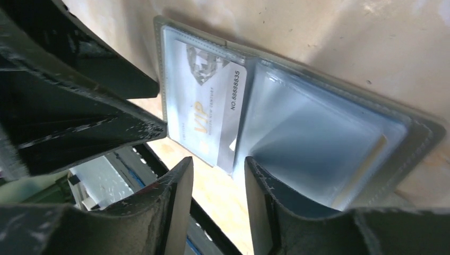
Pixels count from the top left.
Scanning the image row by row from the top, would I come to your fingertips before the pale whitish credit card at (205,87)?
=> No.
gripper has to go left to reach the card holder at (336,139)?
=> No
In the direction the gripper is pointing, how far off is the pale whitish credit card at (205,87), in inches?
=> Looks like 1.2 in.
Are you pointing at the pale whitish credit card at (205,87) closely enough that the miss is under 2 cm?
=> No
